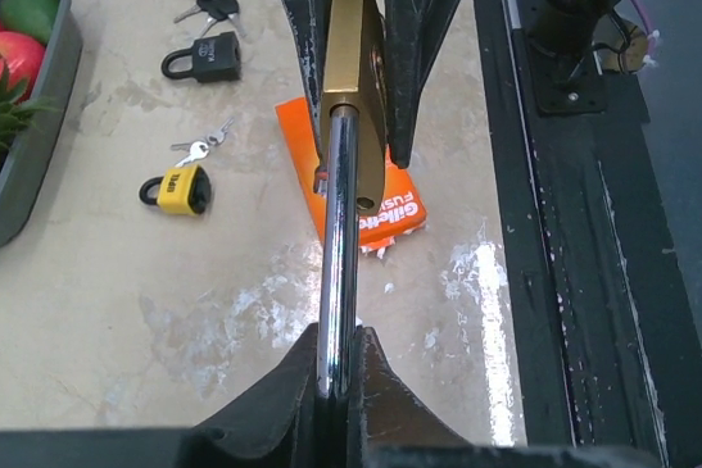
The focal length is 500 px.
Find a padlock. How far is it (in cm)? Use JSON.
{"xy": [216, 55], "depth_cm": 54.5}
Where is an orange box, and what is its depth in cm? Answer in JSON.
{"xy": [402, 213], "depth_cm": 45.7}
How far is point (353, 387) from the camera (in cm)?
9.8
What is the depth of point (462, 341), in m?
0.430
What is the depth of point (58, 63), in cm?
52.2
